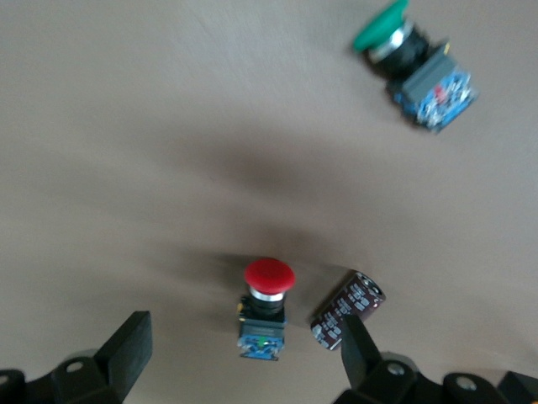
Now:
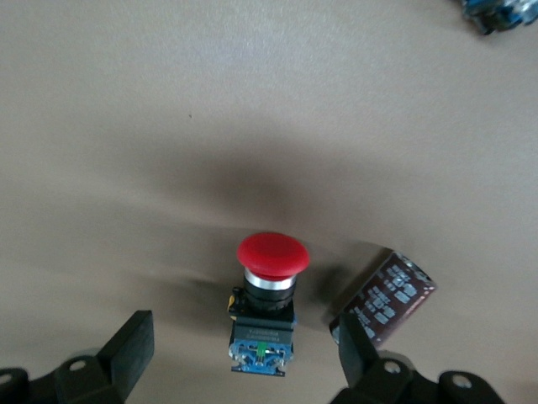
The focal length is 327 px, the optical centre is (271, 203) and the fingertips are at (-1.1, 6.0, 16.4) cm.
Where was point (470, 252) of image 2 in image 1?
[412, 273]
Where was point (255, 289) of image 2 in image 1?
[257, 301]
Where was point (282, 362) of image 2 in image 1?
[276, 350]
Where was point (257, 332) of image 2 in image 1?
[258, 330]
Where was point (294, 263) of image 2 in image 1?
[284, 282]
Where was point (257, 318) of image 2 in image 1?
[258, 320]
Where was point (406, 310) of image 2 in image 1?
[362, 316]
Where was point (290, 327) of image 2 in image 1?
[282, 326]
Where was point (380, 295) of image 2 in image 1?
[345, 304]
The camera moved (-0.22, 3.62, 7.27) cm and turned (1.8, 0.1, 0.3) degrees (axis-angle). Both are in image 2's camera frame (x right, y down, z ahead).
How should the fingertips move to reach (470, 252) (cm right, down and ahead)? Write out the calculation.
Same point in image 1: (412, 273)
Lens distortion: small
With the camera's turn undone = (412, 273) rotated by (-1.8, -0.1, -0.3) degrees = (413, 283)
Parallax in x = 413 − 470 = -57 px
Pixels from centre = 413 − 271 = 142 px
Depth = (focal length × move right − pixels from centre × move ahead) / parallax = (327 × (-0.22) − 142 × 7.27) / (-57) = (-71.94 − 1032.34) / (-57) = -1104.28 / (-57) = 19.4 cm
Right of the camera ≈ 12.0 cm
Down from the camera ≈ 3.0 cm
Offset = (right, down, depth) − fingertips = (12.0, 3.0, 19.4) − (-1.1, 6.0, 16.4) = (13.1, -3.0, 3.0) cm
Between the fingers? no
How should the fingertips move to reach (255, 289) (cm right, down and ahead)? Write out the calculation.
Same point in image 1: (257, 301)
Lens distortion: small
With the camera's turn undone = (257, 301) rotated by (-1.8, -0.1, -0.3) degrees = (257, 312)
Parallax in y = 312 − 289 = 23 px
Pixels from centre = 312 − 203 = 109 px
Depth = (focal length × move down − pixels from centre × move ahead) / parallax = (327 × 3.62 − 109 × 7.27) / 23 = (1183.74 − 792.43) / 23 = 391.31 / 23 = 17.0 cm
Right of the camera = (x − centre x) × depth / focal length = (255 − 271) × 17.0 / 327 = -0.8 cm
Down from the camera = (y − centre y) × depth / focal length = (289 − 203) × 17.0 / 327 = 4.5 cm
Offset = (right, down, depth) − fingertips = (-0.8, 4.5, 17.0) − (-1.1, 6.0, 16.4) = (0.3, -1.5, 0.6) cm
Between the fingers? maybe
